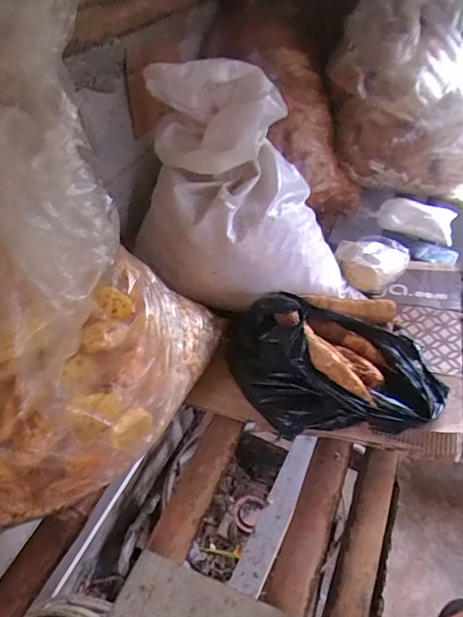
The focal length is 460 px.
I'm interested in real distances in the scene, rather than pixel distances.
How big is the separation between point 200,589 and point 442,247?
853 mm

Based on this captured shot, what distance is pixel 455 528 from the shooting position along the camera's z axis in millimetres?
1456

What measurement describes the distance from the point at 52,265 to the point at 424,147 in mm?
923

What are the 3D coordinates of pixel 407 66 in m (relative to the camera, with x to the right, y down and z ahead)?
(0.382, -0.524, 1.003)

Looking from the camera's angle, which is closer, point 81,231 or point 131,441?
point 81,231

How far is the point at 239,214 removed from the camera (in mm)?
783

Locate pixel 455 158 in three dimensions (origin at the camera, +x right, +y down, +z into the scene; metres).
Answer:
(0.532, -0.357, 1.099)

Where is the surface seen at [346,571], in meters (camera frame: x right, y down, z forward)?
(0.137, 0.314, 0.553)

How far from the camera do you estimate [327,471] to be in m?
0.641

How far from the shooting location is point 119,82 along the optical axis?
0.933 meters

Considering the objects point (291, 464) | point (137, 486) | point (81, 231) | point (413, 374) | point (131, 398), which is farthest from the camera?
point (137, 486)

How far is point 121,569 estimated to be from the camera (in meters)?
1.238

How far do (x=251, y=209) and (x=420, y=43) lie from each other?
0.562m

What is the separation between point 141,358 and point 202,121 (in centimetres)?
47.0

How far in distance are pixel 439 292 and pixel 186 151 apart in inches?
21.66

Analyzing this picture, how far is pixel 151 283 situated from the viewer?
0.647 metres

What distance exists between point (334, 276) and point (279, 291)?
120mm

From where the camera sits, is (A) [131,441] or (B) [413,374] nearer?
(A) [131,441]

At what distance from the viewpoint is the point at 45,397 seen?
530mm

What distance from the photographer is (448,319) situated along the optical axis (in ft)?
2.752

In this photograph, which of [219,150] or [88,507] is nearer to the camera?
[88,507]

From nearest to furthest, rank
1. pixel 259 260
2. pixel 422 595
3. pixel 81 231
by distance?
1. pixel 81 231
2. pixel 259 260
3. pixel 422 595

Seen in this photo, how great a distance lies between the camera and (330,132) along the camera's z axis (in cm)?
112.9
